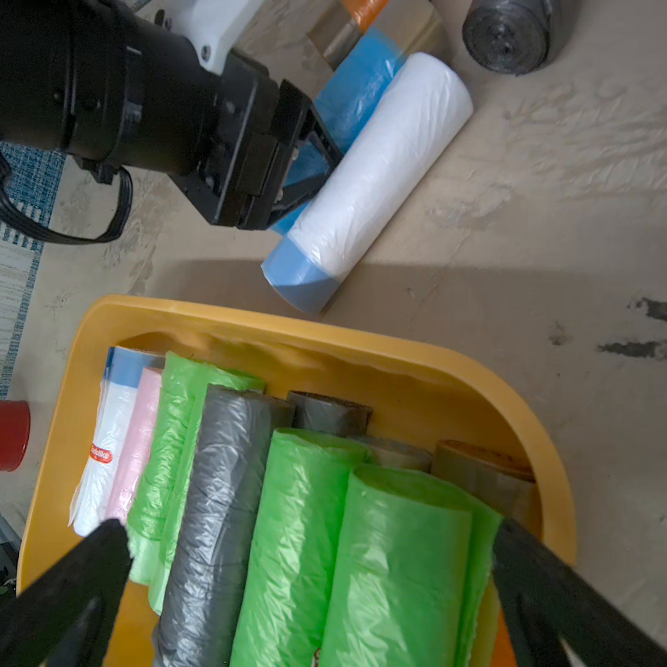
The span of the white roll at pixel (424, 109) from edge to edge is 1.7 inches.
Of the grey roll at pixel (243, 415) and the white roll at pixel (424, 109), the shallower in depth is the grey roll.
